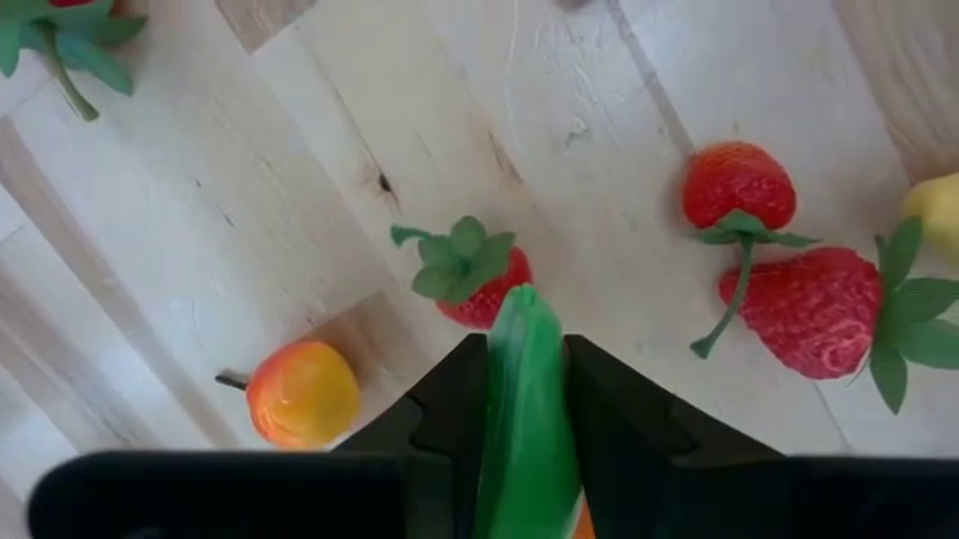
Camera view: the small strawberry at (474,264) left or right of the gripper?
Should be left.
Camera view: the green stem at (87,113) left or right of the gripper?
Should be left.
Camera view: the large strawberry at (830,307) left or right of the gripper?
Should be right.
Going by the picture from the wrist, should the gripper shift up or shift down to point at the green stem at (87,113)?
Up, in the camera frame.
